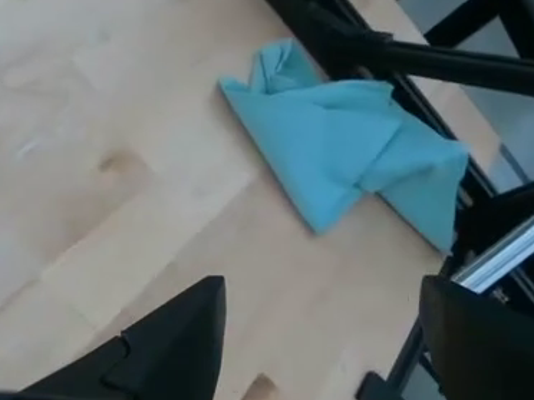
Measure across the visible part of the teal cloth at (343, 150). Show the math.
Physical span ≈ 23.5 cm
Edge pixels: (250, 74), (451, 239)
Span in pixels = √((451 - 250)² + (239 - 74)²) = 260 px
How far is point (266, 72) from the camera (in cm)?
37.3
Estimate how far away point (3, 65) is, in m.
0.28
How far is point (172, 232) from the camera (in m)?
0.31
